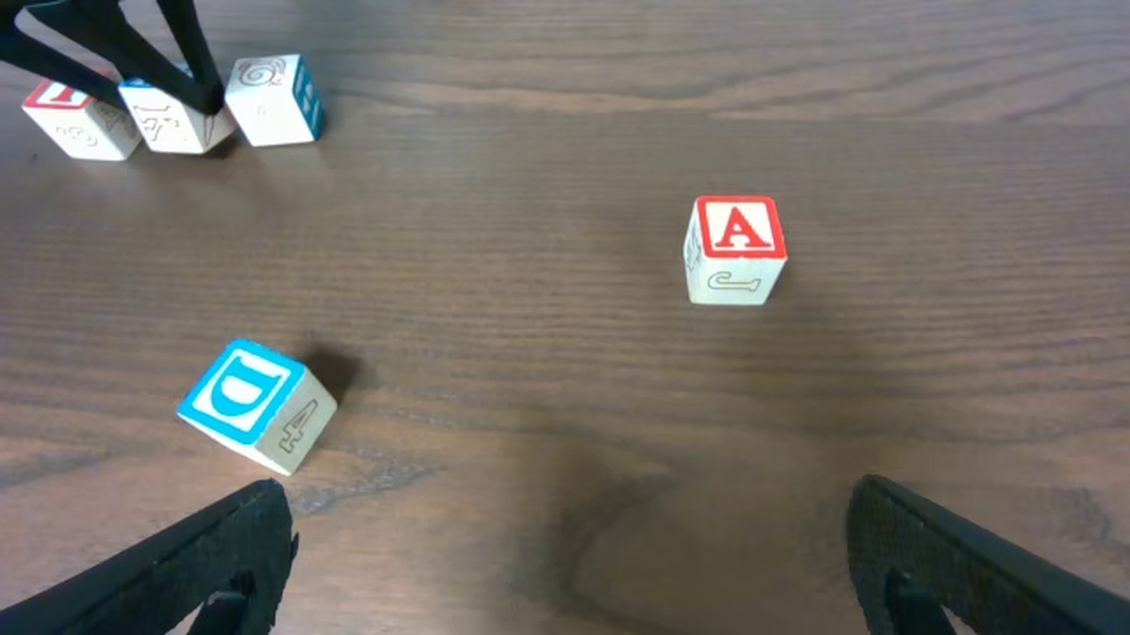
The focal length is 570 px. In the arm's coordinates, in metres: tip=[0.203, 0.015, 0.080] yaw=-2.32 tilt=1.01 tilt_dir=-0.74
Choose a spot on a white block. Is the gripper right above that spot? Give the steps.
White block: at (272, 96)
Spot straight below the gripper: (567, 599)
Offset right in the picture ≈ -0.130 m
Offset up in the picture ≈ 0.197 m
Picture right, in the arm's axes = (cos(yaw), sin(yaw)) = (cos(-2.32), sin(-2.32)) = (-0.681, -0.732)
Picture up, in the arm's axes = (-sin(yaw), cos(yaw)) = (0.732, -0.681)
Move = offset right · picture right + offset up · picture up = -0.130 · (-0.681, -0.732) + 0.197 · (0.732, -0.681) = (0.233, -0.039) m
New position = tip + move = (0.203, 0.015) + (0.233, -0.039) = (0.436, -0.024) m
Distance to move = √(0.233² + (-0.039)²) = 0.236 m
Lined up (within 0.02 m)? 0.236 ≥ 0.02, so no
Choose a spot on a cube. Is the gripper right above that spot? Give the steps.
Cube: at (182, 131)
Spot straight below the gripper: (567, 599)
Offset right in the picture ≈ -0.171 m
Offset up in the picture ≈ 0.185 m
Picture right, in the arm's axes = (cos(yaw), sin(yaw)) = (cos(-2.32), sin(-2.32)) = (-0.681, -0.732)
Picture up, in the arm's axes = (-sin(yaw), cos(yaw)) = (0.732, -0.681)
Move = offset right · picture right + offset up · picture up = -0.171 · (-0.681, -0.732) + 0.185 · (0.732, -0.681) = (0.252, -0.001) m
New position = tip + move = (0.203, 0.015) + (0.252, -0.001) = (0.455, 0.014) m
Distance to move = √(0.252² + (-0.001)²) = 0.252 m
Lined up (within 0.02 m)? 0.252 ≥ 0.02, so no
